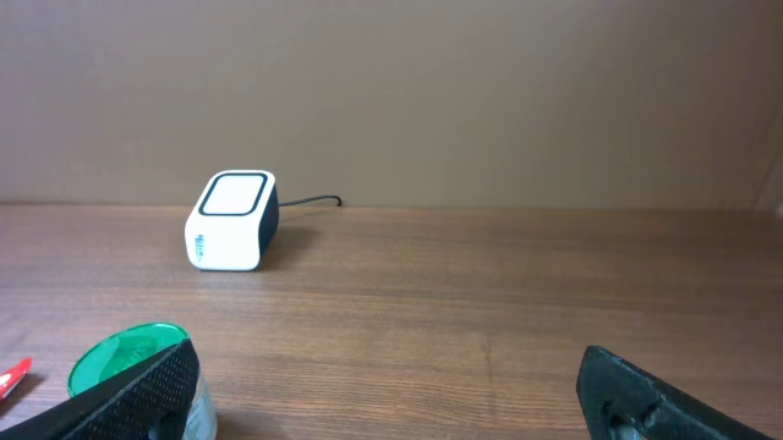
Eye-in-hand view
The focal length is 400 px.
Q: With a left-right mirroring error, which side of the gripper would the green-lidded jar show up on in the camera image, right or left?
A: right
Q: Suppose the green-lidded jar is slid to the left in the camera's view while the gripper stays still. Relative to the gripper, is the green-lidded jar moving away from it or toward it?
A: away from it
